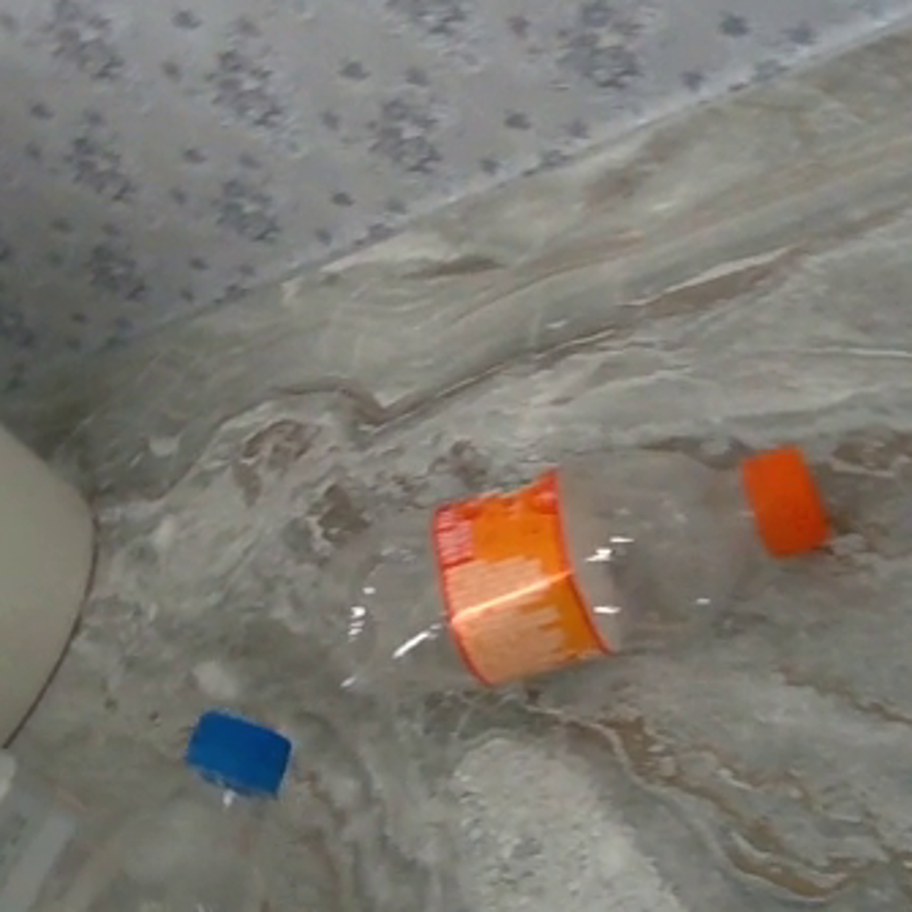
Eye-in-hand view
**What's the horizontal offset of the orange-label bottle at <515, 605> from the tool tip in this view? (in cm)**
2.4 right

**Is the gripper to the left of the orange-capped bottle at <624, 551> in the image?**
Yes.

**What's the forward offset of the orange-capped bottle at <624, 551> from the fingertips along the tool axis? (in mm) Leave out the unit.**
187

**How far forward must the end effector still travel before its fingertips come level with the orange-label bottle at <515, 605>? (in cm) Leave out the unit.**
18.6

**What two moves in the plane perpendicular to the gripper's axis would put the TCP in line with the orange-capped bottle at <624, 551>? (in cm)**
5.5 right / 9.7 down

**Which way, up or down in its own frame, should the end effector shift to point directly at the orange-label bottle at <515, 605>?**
down

